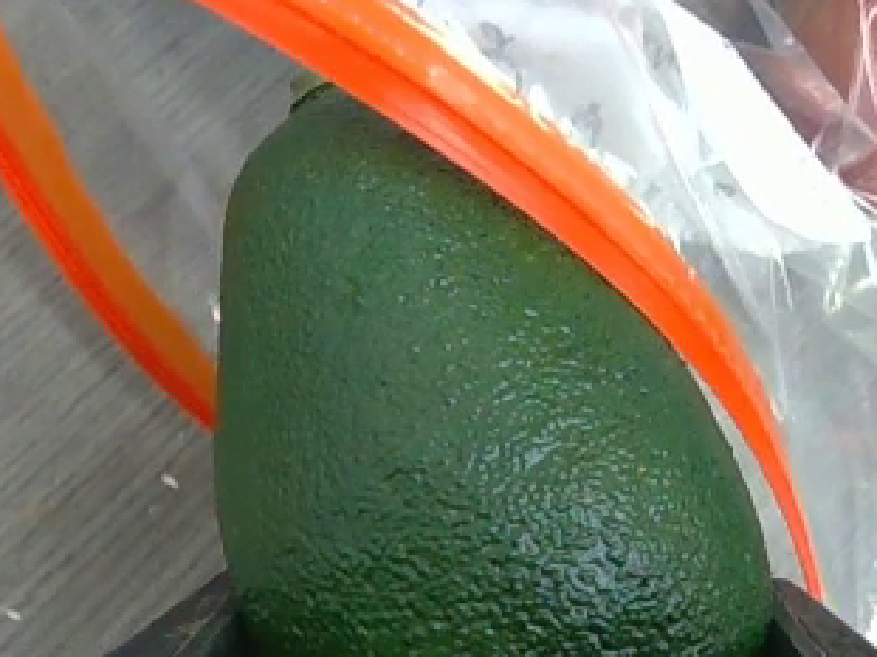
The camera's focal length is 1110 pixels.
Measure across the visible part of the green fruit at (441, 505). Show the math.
Physical size: about 5.6 cm
Edges: (231, 570), (714, 421)
Apparent size = sqrt((714 - 231)^2 + (570 - 421)^2) = 505 px
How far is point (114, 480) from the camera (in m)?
0.195
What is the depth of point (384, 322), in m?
0.115
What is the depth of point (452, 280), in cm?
11.6
